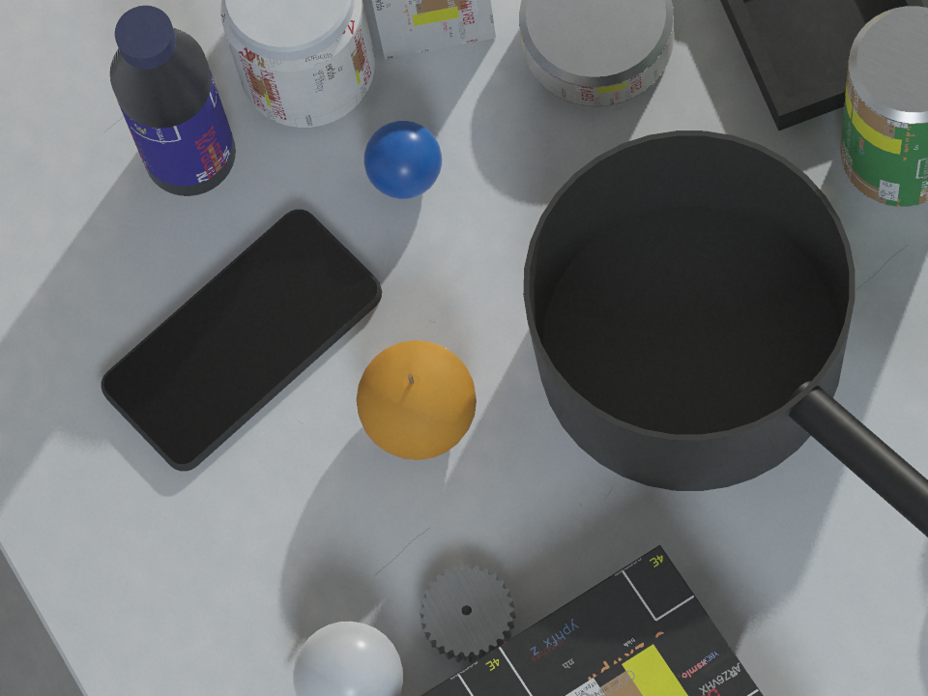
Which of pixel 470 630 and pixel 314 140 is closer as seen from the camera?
pixel 470 630

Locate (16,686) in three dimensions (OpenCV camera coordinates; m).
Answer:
(-0.364, 0.276, 2.685)

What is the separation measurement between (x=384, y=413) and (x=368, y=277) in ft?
0.340

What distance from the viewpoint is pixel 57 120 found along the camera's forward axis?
1.851 metres

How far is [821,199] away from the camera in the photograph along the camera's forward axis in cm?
170.1

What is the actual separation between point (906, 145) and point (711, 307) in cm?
14.4

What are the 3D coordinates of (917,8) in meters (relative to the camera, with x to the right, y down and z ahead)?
(0.234, -0.176, 1.705)

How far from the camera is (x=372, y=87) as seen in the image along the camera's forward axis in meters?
1.844

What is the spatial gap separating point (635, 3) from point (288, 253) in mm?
235

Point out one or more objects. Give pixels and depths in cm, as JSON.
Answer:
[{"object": "gear", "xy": [461, 600], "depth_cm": 172.5}, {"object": "ball", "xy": [402, 159], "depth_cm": 178.3}]

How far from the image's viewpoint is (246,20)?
5.746ft

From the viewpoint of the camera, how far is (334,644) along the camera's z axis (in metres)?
1.681

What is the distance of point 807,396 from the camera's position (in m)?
1.665

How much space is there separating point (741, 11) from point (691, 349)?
0.195m

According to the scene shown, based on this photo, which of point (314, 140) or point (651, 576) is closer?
point (651, 576)

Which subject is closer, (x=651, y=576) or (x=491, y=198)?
(x=651, y=576)

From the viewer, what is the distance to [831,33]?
6.010ft

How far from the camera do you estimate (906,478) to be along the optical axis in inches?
64.32
